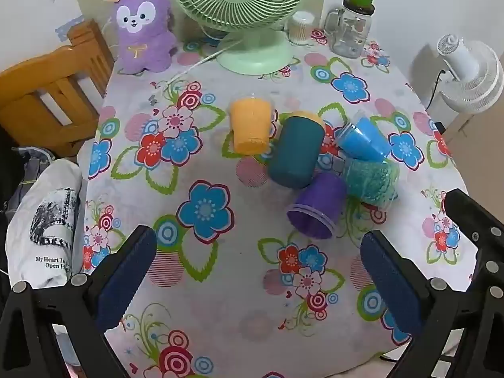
If you traced a finger across the picture starting from its right side, would it hit the blue cup at column 362, row 141 after the purple plush at column 146, row 41? Format: JSON
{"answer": "no"}

If you could just squeeze the purple cup at column 315, row 213 through an opening, would the purple plush at column 146, row 41 make it through that same opening? Format: JSON
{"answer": "no"}

If the blue cup at column 362, row 141 and the purple plush at column 146, row 41 were both pushed leftward across the camera's view, which of the purple plush at column 146, row 41 or the blue cup at column 362, row 141 would be in the lead? Format: JSON
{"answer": "the purple plush"}

Would recording the width of the purple cup at column 315, row 213 in place of the width of the purple plush at column 146, row 41 overestimate or underestimate the true width of the purple plush at column 146, row 41? Format: JSON
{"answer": "underestimate"}

If you crop this photo a little at a time from the top edge, which of the purple cup at column 315, row 213 or the blue cup at column 362, row 141 gets cut off first? Format: JSON
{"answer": "the blue cup"}

